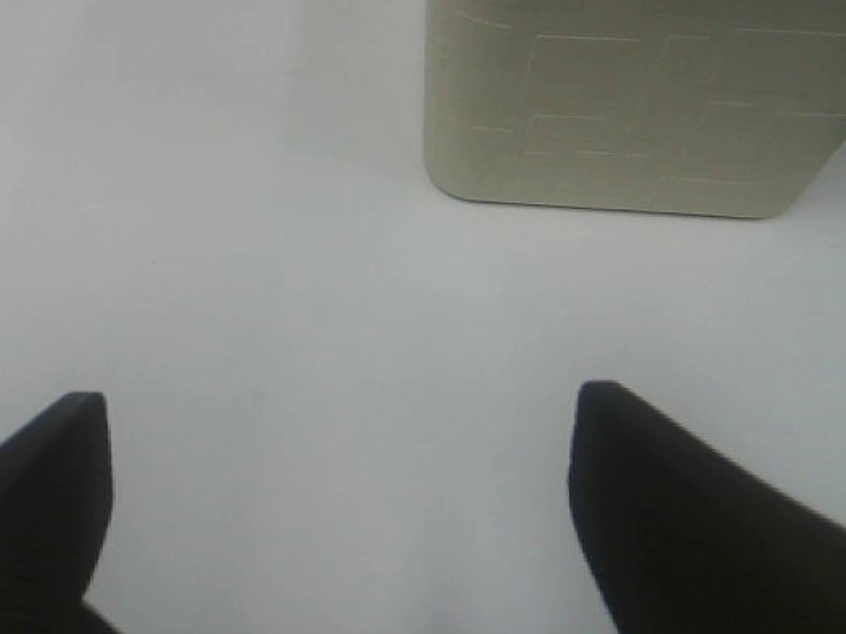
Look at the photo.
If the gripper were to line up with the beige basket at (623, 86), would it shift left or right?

right

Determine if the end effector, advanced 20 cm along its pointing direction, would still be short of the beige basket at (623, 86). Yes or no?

yes

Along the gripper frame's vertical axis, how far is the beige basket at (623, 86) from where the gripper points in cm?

up 0.2

